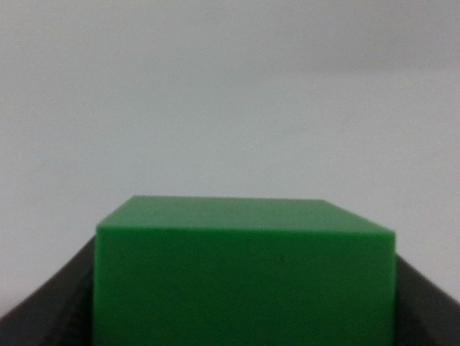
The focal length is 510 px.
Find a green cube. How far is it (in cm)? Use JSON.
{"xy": [228, 271], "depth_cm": 9.2}
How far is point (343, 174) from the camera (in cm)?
24.1
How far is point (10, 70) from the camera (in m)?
0.236
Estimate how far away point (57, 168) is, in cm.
23.6
